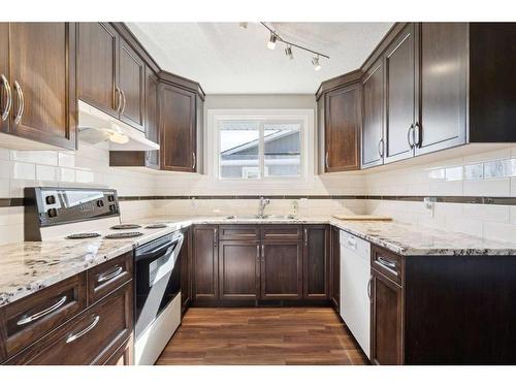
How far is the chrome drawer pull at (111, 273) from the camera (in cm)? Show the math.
Edges: (97, 279), (123, 269)
True size ~ 12.8 cm
Apparent size = sqrt((123 - 97)**2 + (279 - 269)**2) = 28 px
Focal length ~ 270 px
Distance from the camera = focal length * true size / apparent size = 270 * 12.8 / 28 = 123.4 cm
